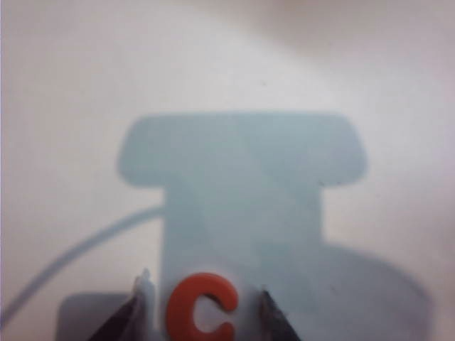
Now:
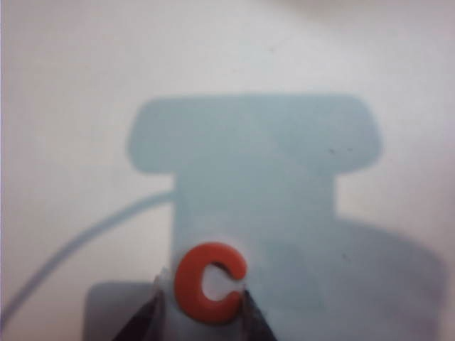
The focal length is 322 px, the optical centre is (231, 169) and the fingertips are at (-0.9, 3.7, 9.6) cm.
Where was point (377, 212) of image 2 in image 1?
[363, 239]
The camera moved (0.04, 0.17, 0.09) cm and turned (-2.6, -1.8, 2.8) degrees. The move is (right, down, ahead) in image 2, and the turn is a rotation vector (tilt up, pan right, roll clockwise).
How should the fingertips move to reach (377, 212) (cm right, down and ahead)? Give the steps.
In image 1: (363, 239)
Lens distortion: small
Corrected for the turn = (363, 239) rotated by (2.6, 1.8, -2.8) degrees = (377, 218)
Shift in y = 218 - 212 = 6 px, too small to triangulate
Depth by eye ≈ 9.8 cm
Right of the camera = (x - centre x) × depth / focal length = (377 - 231) × 9.8 / 322 = 4.4 cm
Down from the camera = (y - centre y) × depth / focal length = (212 - 169) × 9.8 / 322 = 1.3 cm
Offset = (right, down, depth) - fingertips = (4.4, 1.3, 9.8) - (-0.9, 3.7, 9.6) = (5.3, -2.4, 0.2) cm
If I closed now, would that point be between the fingertips? no
